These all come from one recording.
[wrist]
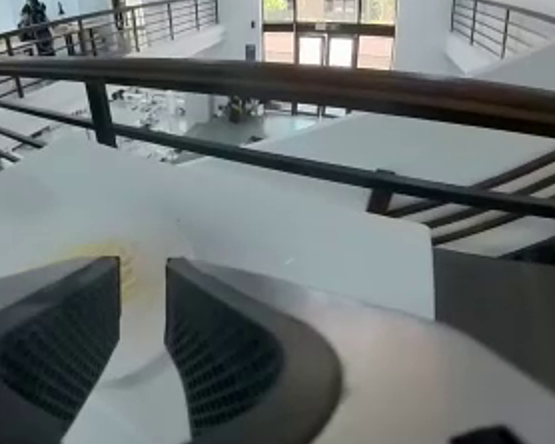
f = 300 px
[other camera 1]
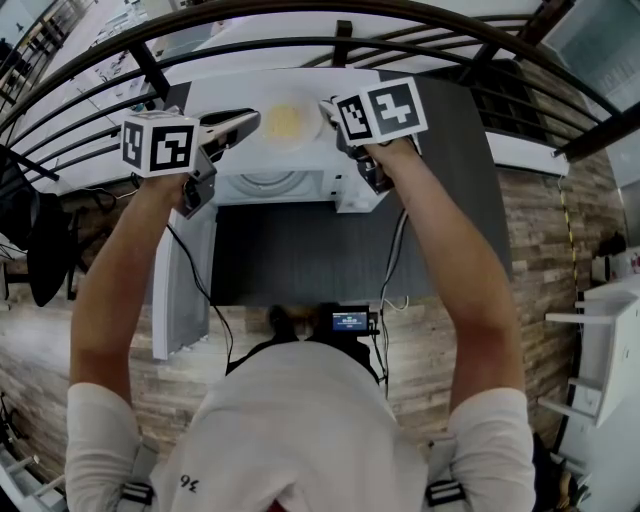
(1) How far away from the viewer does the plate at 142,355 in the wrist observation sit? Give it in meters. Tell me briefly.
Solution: The camera is 0.165 metres from the plate at 142,355 in the wrist observation.
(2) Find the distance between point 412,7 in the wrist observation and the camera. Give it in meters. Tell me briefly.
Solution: Looks like 5.796 metres.
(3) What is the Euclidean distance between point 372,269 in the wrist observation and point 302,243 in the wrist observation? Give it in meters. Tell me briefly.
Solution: My estimate is 0.054 metres.
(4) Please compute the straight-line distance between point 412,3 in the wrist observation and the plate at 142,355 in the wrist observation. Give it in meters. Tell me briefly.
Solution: I'd say 7.827 metres.
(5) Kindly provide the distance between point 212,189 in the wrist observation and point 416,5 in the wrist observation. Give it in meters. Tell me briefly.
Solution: approx 7.680 metres
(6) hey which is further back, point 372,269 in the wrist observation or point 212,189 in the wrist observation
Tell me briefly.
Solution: Point 212,189 in the wrist observation is deeper.
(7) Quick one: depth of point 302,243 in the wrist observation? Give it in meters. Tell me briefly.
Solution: Close to 0.251 metres.
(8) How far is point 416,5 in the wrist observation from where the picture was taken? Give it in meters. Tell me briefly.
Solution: Around 5.742 metres.
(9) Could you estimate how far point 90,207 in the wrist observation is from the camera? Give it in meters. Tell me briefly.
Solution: I'd say 0.242 metres.
